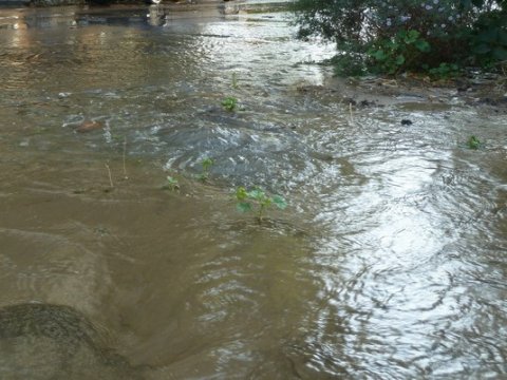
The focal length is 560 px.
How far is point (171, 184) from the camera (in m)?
3.538
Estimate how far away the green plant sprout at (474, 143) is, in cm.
444.1
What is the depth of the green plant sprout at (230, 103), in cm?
540.2
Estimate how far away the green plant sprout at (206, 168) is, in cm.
379.0
